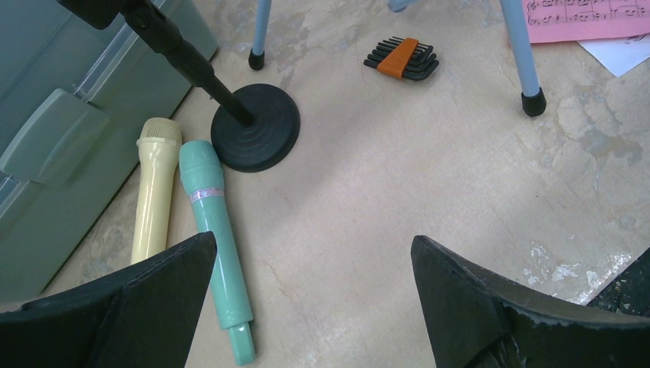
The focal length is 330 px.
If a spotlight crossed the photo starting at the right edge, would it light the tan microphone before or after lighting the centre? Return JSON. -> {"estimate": "after"}
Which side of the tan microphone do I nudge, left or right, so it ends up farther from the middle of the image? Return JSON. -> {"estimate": "right"}
